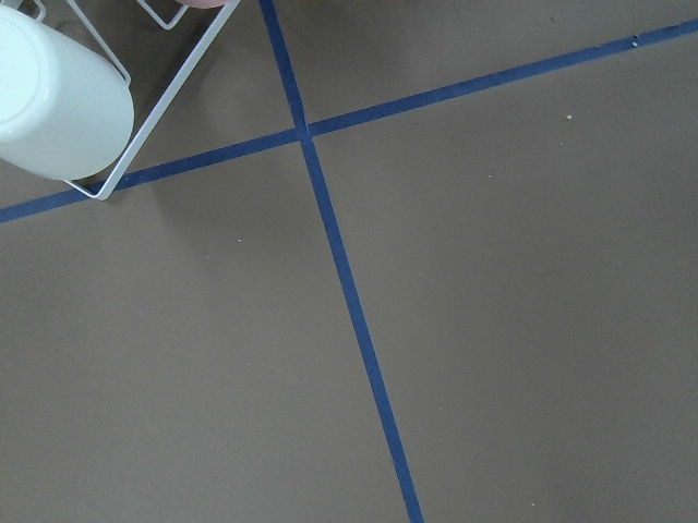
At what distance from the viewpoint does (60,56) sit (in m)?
0.217

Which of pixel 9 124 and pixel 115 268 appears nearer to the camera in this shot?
pixel 9 124

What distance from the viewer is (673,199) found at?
0.390m

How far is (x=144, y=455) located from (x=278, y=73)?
29.7 centimetres

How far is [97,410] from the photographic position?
0.368m

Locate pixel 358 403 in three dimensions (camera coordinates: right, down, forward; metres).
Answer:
(0.007, 0.104, 0.378)

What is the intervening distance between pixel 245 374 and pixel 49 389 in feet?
0.463

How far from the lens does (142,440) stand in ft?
1.212

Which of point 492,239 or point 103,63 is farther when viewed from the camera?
point 492,239

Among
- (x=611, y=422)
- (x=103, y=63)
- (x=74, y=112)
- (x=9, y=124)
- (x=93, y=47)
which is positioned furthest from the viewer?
(x=611, y=422)

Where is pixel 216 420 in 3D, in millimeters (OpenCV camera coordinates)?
(-98, 114, 372)

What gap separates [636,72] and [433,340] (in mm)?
258

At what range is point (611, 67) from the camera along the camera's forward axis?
0.387 meters

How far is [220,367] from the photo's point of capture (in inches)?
14.66

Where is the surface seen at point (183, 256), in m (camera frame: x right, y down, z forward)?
(-0.121, -0.006, 0.371)

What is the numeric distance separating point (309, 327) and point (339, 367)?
0.124 feet

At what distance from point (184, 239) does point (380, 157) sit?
0.156m

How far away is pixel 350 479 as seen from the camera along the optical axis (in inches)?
14.87

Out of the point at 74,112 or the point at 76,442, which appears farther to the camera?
the point at 76,442

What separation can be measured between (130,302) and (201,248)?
64 mm

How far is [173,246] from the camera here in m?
0.370

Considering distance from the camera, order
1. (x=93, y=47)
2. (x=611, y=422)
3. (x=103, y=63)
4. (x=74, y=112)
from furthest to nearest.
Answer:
(x=611, y=422), (x=93, y=47), (x=103, y=63), (x=74, y=112)

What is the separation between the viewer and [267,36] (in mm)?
373
